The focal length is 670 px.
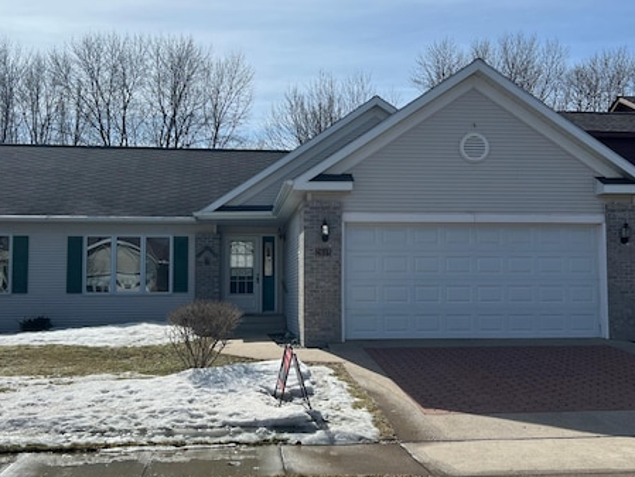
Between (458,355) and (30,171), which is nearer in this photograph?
(458,355)

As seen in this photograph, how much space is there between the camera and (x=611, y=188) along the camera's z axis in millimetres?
13235

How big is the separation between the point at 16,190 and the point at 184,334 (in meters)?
11.0

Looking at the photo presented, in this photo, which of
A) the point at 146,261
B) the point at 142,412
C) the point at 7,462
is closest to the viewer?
the point at 7,462

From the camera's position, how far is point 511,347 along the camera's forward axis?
12.3 m

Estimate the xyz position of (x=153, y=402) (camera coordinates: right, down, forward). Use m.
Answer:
(-1.99, 1.99, 8.13)

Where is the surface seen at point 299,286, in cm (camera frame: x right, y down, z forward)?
(-38, 101, 1401)

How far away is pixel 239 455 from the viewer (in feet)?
21.2

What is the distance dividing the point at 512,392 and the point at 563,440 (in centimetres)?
209

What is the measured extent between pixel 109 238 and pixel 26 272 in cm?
234

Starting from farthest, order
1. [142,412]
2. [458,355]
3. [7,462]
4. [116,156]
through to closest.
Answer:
[116,156] > [458,355] > [142,412] > [7,462]

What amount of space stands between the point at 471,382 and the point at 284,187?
5986 millimetres

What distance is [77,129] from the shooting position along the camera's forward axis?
37113 mm

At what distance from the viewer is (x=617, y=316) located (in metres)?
13.3

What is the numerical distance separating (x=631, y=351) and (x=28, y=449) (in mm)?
10091

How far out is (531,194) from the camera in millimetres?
13310

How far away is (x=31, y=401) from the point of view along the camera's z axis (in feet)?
26.9

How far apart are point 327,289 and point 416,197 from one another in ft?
8.28

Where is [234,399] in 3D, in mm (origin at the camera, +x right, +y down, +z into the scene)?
(-1028, 1988, 8264)

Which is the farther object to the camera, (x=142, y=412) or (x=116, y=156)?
(x=116, y=156)

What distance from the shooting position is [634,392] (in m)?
9.21

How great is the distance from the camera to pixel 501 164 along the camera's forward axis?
13.4 m

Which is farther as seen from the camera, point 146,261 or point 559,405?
point 146,261
